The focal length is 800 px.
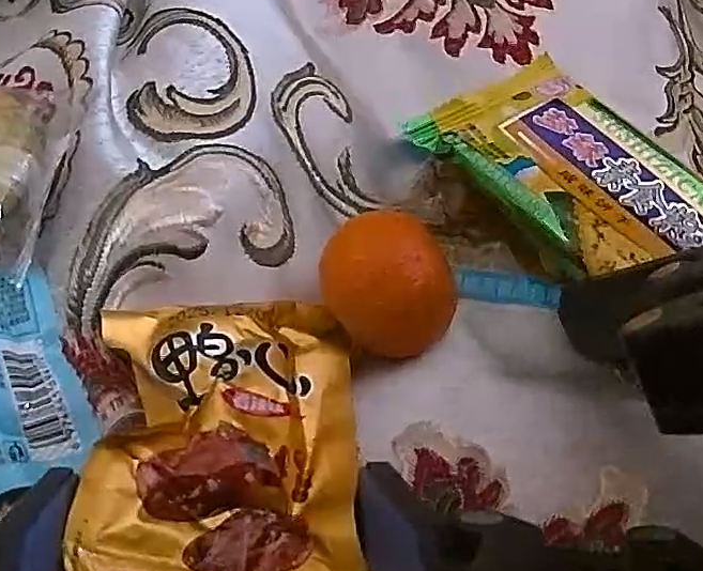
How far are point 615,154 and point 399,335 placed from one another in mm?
80

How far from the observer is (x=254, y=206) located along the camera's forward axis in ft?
0.717

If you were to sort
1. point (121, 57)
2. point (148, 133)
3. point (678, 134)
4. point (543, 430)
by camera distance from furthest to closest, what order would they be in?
point (678, 134) > point (121, 57) > point (148, 133) > point (543, 430)

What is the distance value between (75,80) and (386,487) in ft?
0.514

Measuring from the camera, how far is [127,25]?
0.255 metres

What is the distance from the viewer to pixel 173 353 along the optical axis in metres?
0.173

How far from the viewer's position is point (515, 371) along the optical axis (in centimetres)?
18.9

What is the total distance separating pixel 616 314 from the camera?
0.166 m

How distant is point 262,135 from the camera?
0.757 feet

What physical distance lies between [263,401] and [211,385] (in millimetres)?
12

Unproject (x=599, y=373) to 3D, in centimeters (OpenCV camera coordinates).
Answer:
(5.9, 2.0, 17.9)

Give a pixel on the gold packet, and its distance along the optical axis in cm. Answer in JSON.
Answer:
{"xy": [218, 506], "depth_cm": 14.4}

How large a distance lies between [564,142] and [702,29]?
16.2 centimetres

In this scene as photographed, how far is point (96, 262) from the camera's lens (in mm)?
191

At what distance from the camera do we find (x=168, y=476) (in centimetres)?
14.7

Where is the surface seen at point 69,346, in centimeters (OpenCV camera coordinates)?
(-6.7, 1.5, 18.1)

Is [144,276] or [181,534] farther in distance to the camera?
[144,276]

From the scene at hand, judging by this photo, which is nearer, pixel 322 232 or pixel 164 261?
pixel 164 261
